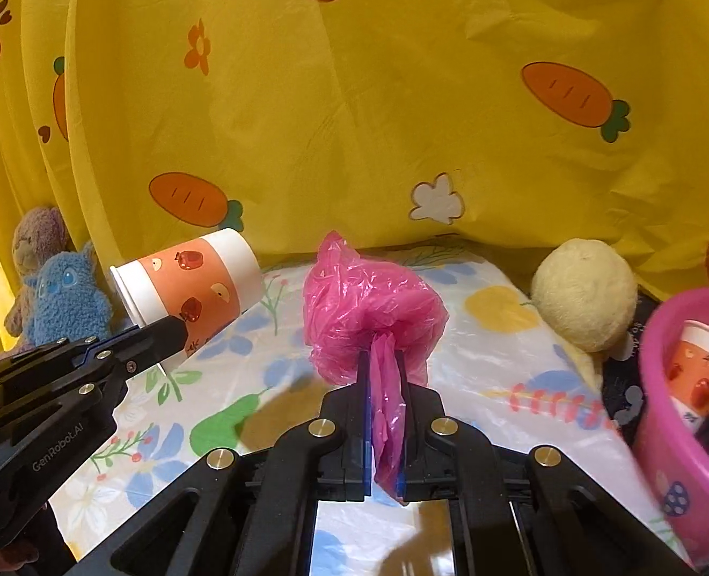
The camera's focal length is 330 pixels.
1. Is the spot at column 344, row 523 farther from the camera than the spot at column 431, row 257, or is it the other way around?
the spot at column 431, row 257
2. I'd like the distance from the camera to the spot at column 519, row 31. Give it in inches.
roughly 11.1in
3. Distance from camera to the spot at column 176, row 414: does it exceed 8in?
yep
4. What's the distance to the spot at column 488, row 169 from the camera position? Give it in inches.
roughly 13.9in
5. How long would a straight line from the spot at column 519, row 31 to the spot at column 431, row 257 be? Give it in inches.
roughly 13.1in
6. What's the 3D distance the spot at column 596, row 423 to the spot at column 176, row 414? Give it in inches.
roughly 15.3in
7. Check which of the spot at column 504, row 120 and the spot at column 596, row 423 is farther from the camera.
the spot at column 504, row 120
